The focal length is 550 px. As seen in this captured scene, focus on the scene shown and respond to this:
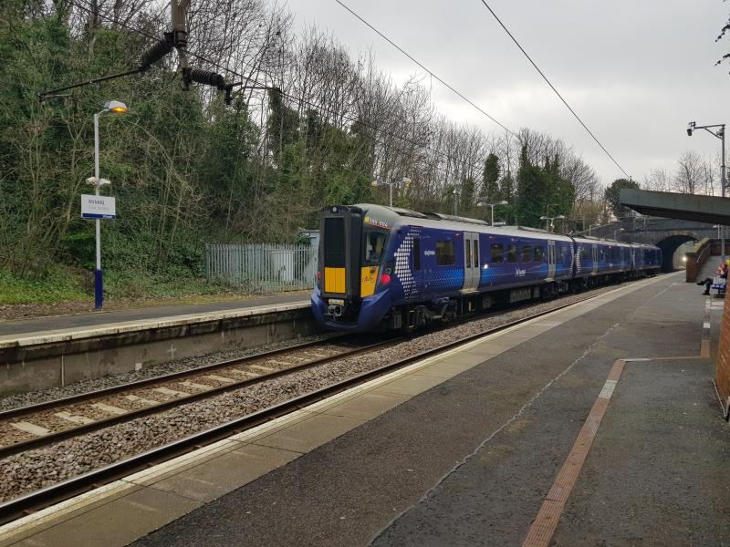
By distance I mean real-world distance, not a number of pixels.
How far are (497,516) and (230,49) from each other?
1248 inches

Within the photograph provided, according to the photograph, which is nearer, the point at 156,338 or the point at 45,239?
the point at 156,338

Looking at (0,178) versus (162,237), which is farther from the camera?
(162,237)

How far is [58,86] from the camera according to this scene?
1977 cm

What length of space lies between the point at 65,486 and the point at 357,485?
2681 mm

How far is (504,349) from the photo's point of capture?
1137 centimetres

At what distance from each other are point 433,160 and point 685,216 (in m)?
36.4

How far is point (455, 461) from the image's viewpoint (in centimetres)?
539

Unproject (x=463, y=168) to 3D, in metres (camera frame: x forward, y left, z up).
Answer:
(60.38, -10.80, 11.61)

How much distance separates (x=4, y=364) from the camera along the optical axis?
946cm

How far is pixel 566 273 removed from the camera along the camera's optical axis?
26547mm

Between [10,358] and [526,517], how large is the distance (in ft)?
30.0

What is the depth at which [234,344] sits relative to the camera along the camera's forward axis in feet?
45.8

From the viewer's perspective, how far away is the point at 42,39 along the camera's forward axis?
65.9ft

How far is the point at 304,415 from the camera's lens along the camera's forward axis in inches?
273

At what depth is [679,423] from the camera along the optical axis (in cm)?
644

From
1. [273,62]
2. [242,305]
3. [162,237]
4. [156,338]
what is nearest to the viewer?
[156,338]

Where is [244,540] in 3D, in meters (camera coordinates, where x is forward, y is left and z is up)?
(3.95, 0.87, -1.92)

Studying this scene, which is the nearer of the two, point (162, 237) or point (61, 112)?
point (61, 112)

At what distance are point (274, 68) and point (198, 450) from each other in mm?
32439

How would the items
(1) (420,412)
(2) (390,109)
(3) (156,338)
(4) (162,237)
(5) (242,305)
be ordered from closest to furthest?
(1) (420,412), (3) (156,338), (5) (242,305), (4) (162,237), (2) (390,109)

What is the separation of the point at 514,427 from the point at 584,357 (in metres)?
4.76

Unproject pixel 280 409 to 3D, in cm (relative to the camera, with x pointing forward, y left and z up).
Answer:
(765, 118, -190)
